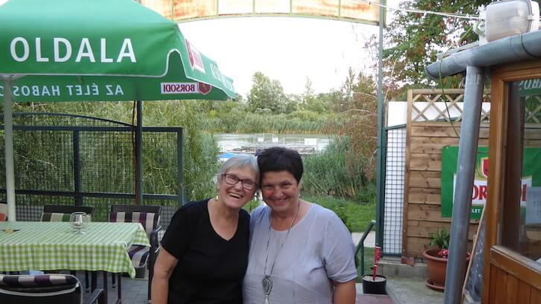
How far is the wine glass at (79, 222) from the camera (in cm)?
421.5
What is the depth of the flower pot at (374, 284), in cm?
568.4
